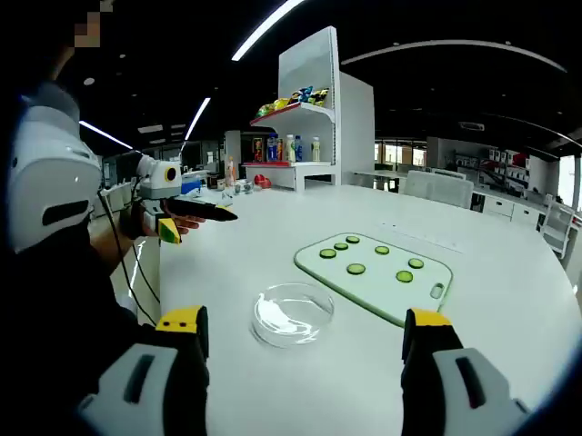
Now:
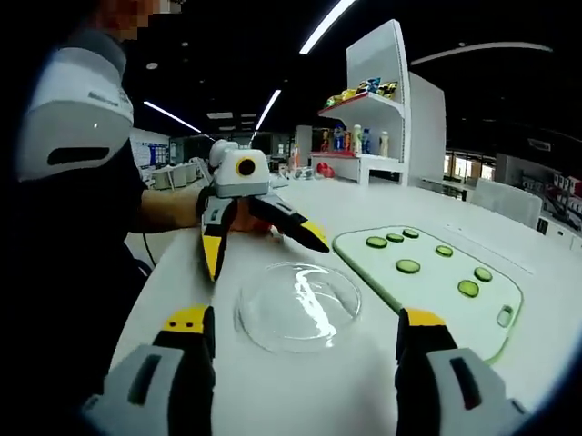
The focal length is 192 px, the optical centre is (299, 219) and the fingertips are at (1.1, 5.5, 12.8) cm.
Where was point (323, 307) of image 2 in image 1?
[305, 310]
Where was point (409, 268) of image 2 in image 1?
[357, 270]
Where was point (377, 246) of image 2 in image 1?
[329, 257]
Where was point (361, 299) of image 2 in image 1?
[332, 300]
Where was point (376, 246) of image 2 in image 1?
[328, 257]
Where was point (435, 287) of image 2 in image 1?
[378, 281]
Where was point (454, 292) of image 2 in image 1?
[393, 281]
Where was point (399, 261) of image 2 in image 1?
[348, 266]
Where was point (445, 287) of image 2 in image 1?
[386, 279]
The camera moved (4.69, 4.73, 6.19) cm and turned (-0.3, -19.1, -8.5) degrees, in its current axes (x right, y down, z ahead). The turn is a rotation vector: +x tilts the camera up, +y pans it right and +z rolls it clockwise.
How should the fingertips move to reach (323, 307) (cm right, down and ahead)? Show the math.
In image 1: (305, 310)
Lens distortion: small
With the camera's turn undone = (305, 310) rotated by (0.3, 19.1, 8.5) degrees = (357, 319)
Parallax in x = 357 - 323 = 34 px
Pixels from centre = 357 - 299 = 58 px
Depth = (focal length × move right - pixels from centre × move ahead) / parallax = (192 × 4.69 - 58 × 6.19) / 34 = (900.48 - 359.02) / 34 = 541.46 / 34 = 15.9 cm
Right of the camera ≈ 2.1 cm
Down from the camera ≈ 8.0 cm
Offset = (right, down, depth) - fingertips = (2.1, 8.0, 15.9) - (1.1, 5.5, 12.8) = (1.0, 2.5, 3.1) cm
Would the fingertips close on that exact spot? no
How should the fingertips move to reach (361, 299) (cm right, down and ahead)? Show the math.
In image 1: (332, 300)
Lens distortion: too large to triangulate
Depth ≈ 17.2 cm
Right of the camera ≈ 6.1 cm
Down from the camera ≈ 8.0 cm
Offset = (right, down, depth) - fingertips = (6.1, 8.0, 17.2) - (1.1, 5.5, 12.8) = (5.0, 2.5, 4.4) cm
Would the fingertips close on that exact spot? no
